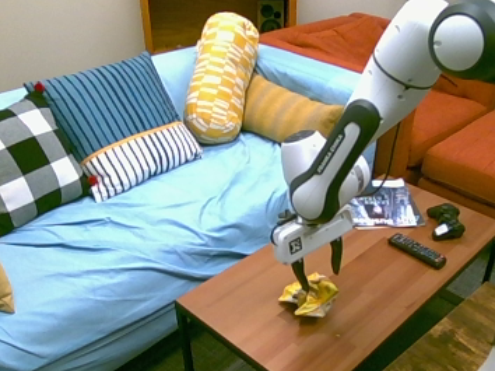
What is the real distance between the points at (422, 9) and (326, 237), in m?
0.533
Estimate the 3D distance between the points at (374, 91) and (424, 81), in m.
0.077
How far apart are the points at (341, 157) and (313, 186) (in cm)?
7.8
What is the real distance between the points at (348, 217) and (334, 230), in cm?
4.3
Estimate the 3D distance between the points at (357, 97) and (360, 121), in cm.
4.0
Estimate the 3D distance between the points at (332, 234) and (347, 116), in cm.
36.7
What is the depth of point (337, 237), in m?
1.223
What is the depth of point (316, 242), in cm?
118.0
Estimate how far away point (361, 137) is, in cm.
88.3
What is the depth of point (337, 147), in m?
0.910
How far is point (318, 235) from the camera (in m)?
1.176
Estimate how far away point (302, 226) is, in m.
1.142
